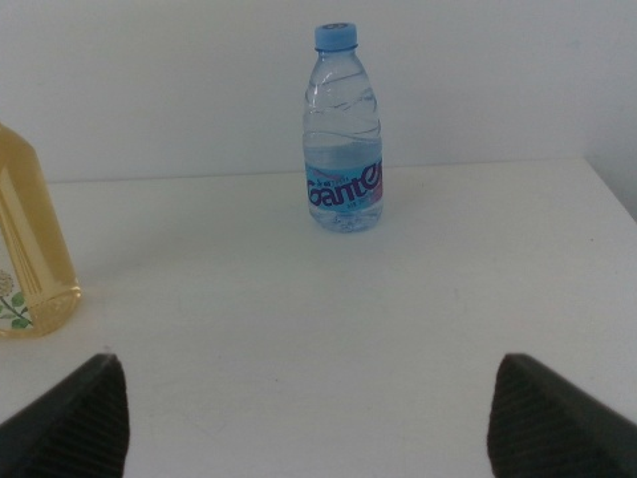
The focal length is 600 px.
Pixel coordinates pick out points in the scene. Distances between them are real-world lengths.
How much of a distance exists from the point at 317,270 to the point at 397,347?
0.105 m

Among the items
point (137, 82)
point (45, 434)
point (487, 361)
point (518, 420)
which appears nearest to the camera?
point (45, 434)

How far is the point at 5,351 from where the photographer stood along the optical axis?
39.9 centimetres

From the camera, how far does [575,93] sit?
0.591 m

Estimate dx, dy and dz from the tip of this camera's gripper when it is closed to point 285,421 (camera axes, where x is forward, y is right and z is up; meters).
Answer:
(0.218, -0.017, -0.071)

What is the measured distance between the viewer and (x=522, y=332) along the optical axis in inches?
15.46

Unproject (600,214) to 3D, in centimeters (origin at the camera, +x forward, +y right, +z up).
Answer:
(52.2, 23.5, 2.1)

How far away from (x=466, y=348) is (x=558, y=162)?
1.021 feet

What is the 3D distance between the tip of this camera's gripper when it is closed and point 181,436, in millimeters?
237

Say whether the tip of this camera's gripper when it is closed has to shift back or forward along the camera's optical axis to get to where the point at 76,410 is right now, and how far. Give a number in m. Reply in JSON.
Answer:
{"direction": "back", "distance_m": 0.029}

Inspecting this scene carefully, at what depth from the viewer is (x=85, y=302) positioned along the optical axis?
44.5 cm

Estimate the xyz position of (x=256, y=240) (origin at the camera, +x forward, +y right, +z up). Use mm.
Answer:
(513, -53, -2)

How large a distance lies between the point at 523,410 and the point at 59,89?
2.038ft

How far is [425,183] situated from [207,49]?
250 millimetres

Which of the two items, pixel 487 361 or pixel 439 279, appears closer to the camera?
pixel 487 361

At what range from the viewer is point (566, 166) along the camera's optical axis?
24.00 inches

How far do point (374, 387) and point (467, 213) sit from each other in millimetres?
232

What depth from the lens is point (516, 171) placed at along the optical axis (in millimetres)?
604

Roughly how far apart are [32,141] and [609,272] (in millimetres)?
575

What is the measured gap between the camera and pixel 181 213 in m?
0.564

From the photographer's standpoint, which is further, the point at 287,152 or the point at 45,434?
the point at 287,152

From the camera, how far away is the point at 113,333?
0.410 metres

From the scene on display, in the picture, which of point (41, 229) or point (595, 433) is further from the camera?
point (41, 229)

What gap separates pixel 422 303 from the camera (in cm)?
42.4

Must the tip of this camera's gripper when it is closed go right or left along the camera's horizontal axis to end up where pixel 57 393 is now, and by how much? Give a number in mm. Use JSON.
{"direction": "left", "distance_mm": 40}

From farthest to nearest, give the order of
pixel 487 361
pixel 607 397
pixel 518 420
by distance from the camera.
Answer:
pixel 487 361
pixel 607 397
pixel 518 420

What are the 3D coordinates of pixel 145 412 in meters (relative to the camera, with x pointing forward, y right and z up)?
(0.346, -0.101, -0.101)
